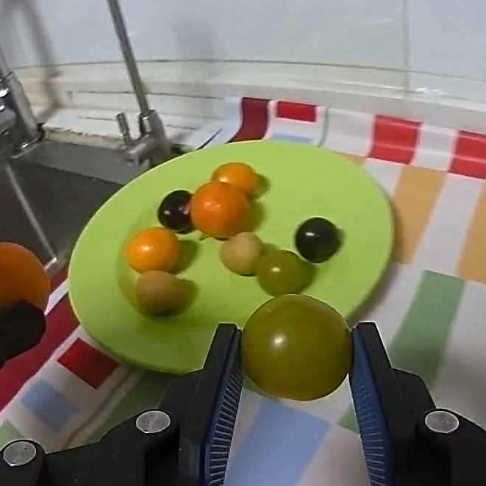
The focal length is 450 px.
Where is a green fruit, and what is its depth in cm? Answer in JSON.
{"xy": [295, 344], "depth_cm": 10.9}
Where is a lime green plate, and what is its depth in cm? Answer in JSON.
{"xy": [307, 181], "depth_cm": 34.4}
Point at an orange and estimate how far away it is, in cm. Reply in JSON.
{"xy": [4, 274], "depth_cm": 14.5}
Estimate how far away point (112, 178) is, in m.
0.44
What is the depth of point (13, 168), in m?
0.52
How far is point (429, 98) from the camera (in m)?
0.36
